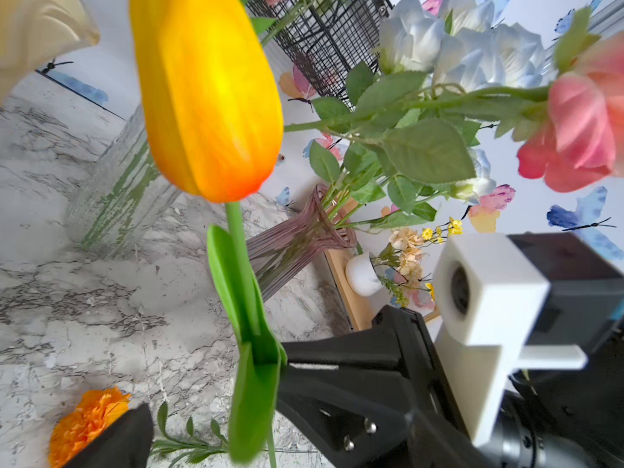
**Move the end effector until it points at the pink tulip at pixel (619, 100) — how far in each direction, sideways and vertical in inches? Format: JSON Use signs: + is right and down.**
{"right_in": 6.4, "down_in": -3.6}

**the depth at the pink tulip at pixel (619, 100) in inches? Format: JSON**
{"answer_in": 5.4}

